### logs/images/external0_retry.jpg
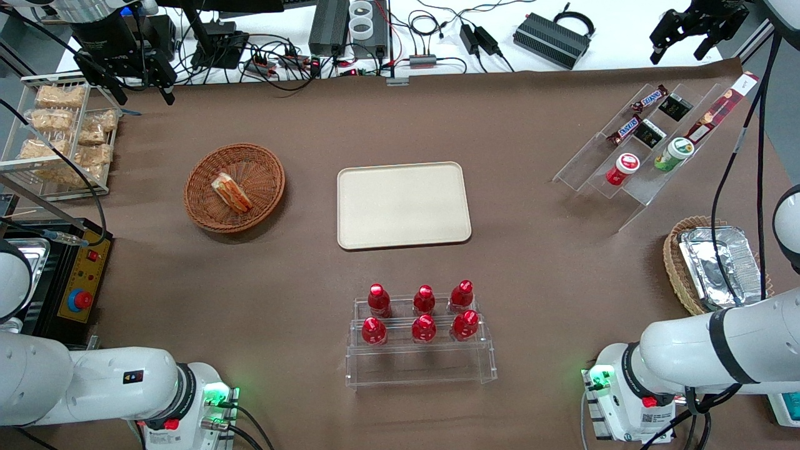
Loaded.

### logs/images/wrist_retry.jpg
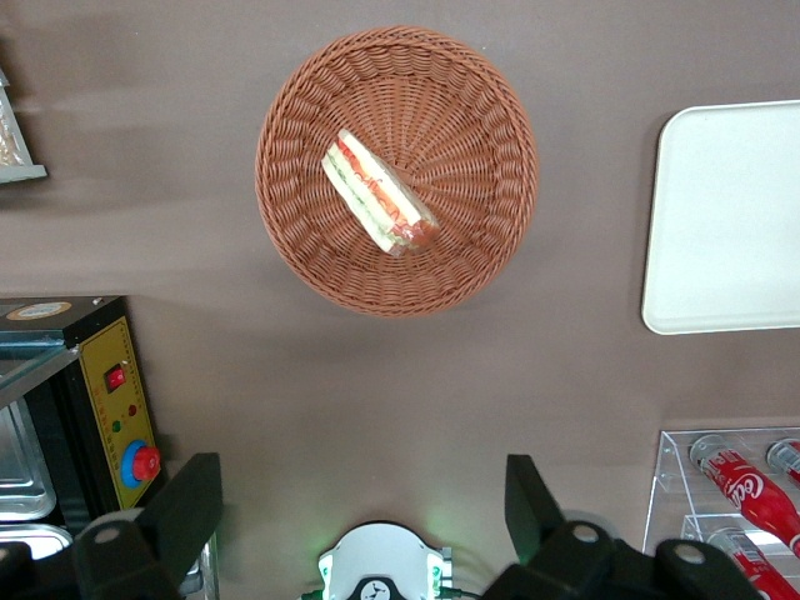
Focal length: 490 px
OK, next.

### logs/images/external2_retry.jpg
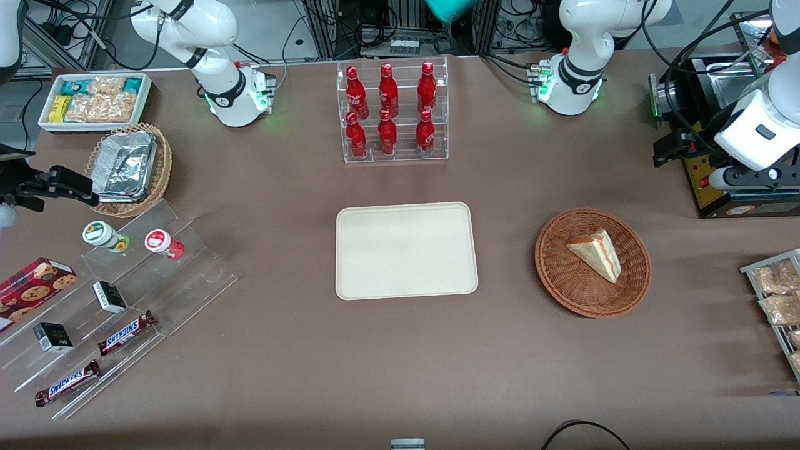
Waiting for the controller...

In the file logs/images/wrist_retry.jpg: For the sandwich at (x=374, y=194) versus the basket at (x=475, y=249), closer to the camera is the sandwich.
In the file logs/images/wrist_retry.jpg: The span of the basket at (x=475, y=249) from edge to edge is 28.9 cm.
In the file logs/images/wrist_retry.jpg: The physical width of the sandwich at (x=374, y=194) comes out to 5.4 cm.
